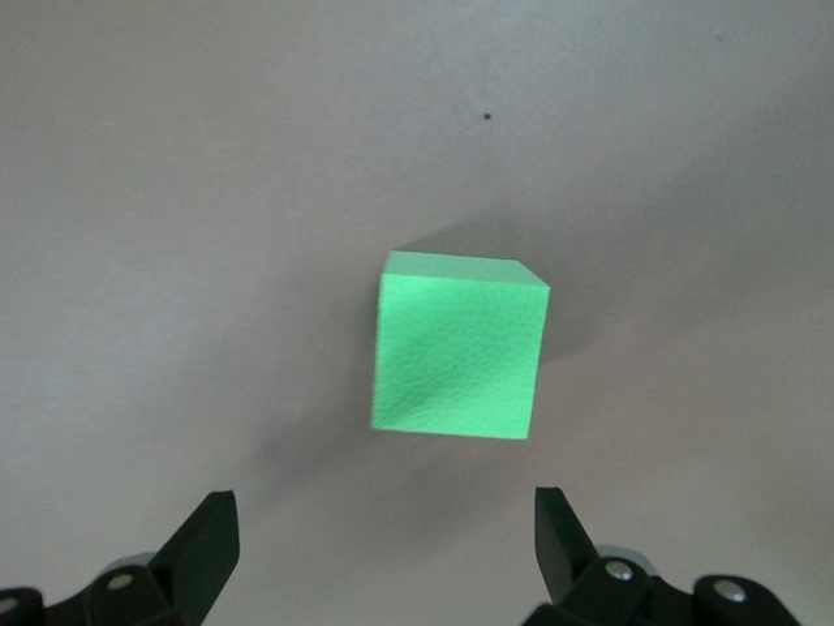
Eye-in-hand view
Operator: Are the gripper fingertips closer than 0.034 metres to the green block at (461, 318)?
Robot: nope
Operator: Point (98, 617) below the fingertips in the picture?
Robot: yep
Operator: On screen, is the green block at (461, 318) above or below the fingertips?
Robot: above
